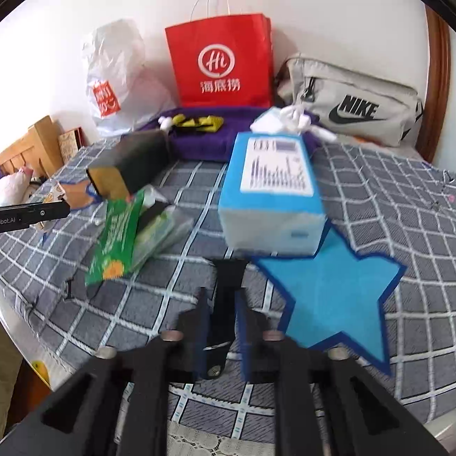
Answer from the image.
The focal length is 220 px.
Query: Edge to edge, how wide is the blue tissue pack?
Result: Approximately 85 millimeters
